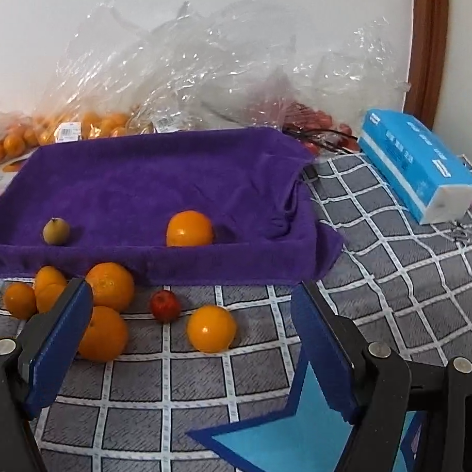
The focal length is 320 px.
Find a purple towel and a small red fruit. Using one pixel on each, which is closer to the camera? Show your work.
Purple towel: at (118, 190), depth ≈ 36.9 cm
Small red fruit: at (164, 304), depth ≈ 22.8 cm
Compare the depths: 22.8 < 36.9
Closer to the camera: small red fruit
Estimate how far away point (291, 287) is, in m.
0.242
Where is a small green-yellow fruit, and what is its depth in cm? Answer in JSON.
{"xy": [55, 232], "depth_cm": 29.2}
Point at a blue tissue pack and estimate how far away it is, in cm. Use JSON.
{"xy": [437, 188], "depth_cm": 24.0}
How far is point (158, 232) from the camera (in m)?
0.307
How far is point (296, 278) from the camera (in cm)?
24.1
